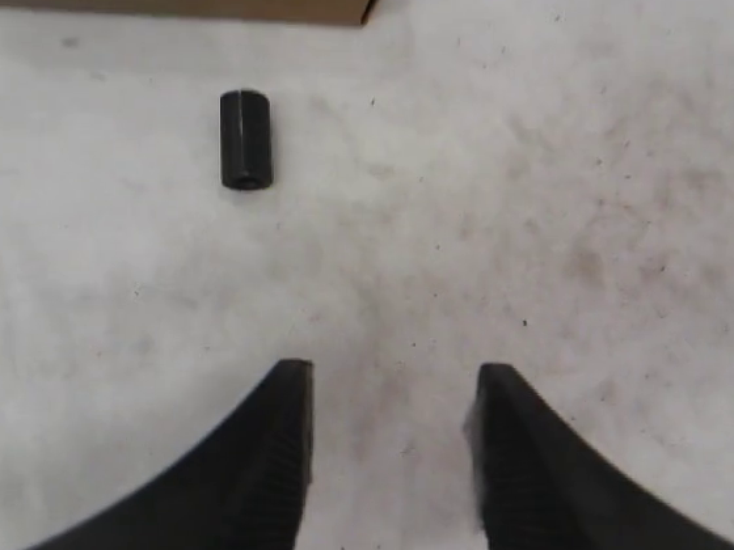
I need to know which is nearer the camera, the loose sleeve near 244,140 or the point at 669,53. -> loose sleeve near 244,140
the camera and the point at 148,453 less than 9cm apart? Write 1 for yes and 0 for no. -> 0
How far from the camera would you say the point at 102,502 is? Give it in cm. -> 20.0
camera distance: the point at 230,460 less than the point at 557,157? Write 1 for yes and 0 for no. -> 1
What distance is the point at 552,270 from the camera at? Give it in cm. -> 25.3
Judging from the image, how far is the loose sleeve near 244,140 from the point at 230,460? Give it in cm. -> 15.5
